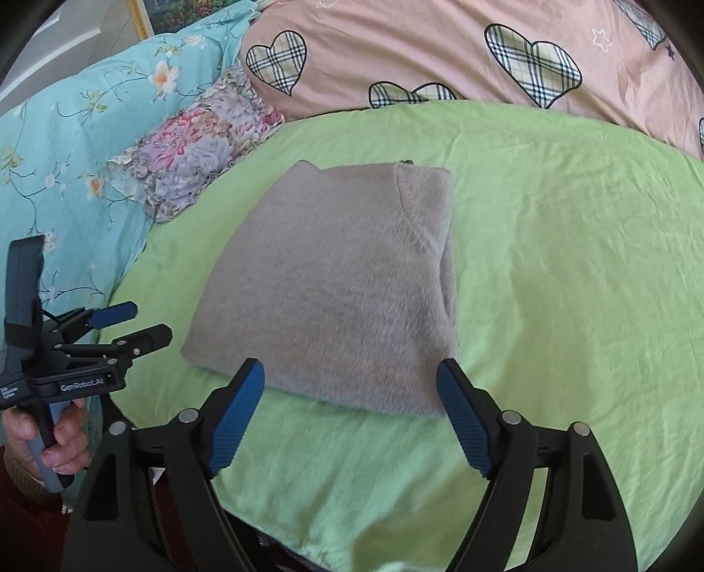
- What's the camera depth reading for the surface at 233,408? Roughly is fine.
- 3 inches
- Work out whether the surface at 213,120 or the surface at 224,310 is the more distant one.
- the surface at 213,120
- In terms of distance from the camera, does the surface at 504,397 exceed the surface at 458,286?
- no
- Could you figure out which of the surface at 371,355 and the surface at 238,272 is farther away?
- the surface at 238,272
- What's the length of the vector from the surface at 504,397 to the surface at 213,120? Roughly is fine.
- 30 inches
